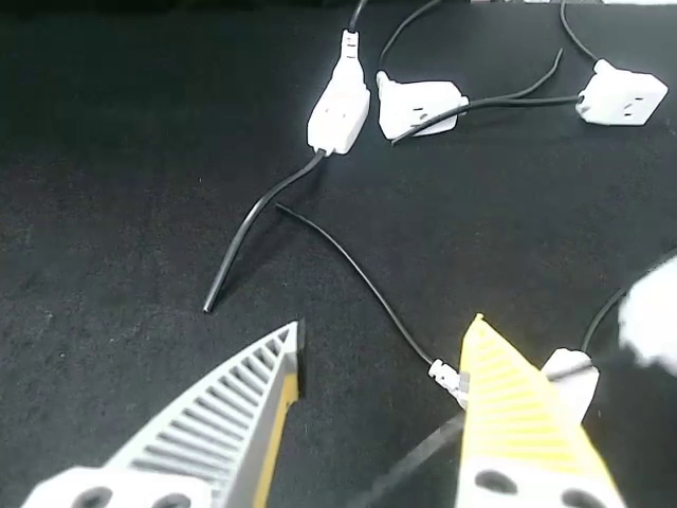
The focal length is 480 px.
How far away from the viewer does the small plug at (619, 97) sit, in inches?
12 in
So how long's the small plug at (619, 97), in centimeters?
5 cm
